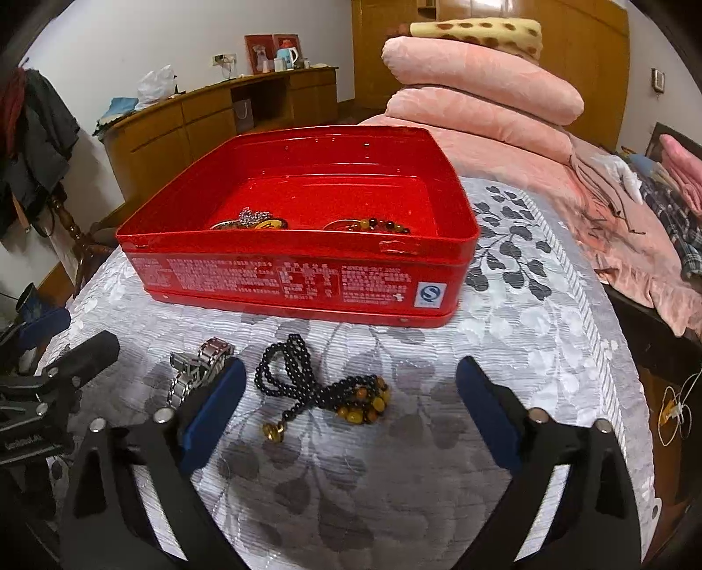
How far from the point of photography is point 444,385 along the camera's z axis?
138mm

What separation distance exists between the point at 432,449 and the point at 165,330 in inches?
7.69

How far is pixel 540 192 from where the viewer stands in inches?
20.14

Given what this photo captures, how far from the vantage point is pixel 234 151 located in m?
0.294

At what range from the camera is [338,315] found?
16.5 cm

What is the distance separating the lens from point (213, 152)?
25.3cm

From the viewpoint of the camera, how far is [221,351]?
14.7cm

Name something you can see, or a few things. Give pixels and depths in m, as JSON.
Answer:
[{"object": "worktop", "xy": [527, 333], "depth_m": 0.156}, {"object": "red tin", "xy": [299, 281], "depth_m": 0.147}, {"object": "metal watch", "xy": [198, 368], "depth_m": 0.128}]

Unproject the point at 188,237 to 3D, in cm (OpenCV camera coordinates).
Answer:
(-9.3, -2.9, 13.1)

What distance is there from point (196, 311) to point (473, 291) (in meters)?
0.207

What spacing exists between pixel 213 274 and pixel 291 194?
179 millimetres

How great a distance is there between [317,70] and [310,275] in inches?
103.40

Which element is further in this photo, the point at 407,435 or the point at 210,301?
the point at 210,301

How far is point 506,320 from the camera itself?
0.165 meters

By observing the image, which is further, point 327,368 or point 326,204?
point 326,204

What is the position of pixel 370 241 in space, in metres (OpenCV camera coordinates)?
(0.008, -0.021, 0.122)

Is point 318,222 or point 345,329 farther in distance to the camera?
point 318,222

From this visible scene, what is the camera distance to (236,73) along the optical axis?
1.573 metres
